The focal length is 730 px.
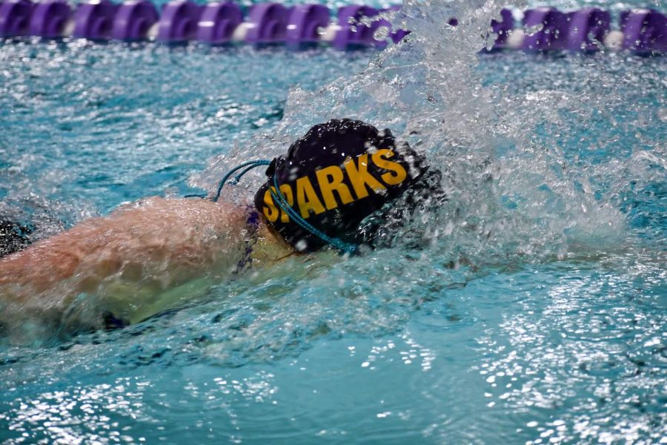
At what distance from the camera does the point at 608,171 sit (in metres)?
2.91

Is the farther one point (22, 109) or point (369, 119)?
point (22, 109)

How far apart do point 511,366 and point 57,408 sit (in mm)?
1019

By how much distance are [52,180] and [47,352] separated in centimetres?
164

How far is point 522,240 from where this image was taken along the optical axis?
7.20 ft

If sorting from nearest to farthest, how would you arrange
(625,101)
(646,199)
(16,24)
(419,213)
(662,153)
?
(419,213)
(646,199)
(662,153)
(625,101)
(16,24)

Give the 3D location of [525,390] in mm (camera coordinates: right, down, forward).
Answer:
(420, 366, 1593)

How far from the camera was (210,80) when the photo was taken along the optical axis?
4.82m

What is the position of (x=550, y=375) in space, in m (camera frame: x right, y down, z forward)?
(0.48, 0.34, 1.63)

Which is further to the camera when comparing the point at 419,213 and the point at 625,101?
the point at 625,101

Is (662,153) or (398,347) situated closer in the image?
(398,347)

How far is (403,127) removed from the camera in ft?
8.59

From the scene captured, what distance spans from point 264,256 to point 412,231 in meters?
0.43

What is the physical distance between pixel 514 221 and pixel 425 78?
74 centimetres

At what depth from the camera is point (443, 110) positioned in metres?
2.48

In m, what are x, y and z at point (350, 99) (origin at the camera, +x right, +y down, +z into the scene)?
(0.07, -0.50, 2.97)

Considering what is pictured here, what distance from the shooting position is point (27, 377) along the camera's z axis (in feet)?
5.57

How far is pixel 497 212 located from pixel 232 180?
0.87 meters

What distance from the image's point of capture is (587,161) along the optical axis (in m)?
3.15

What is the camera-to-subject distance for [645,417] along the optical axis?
1476 mm

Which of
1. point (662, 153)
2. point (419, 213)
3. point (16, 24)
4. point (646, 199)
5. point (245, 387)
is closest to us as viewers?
point (245, 387)

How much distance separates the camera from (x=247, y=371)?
172 cm

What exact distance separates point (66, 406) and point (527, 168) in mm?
1502
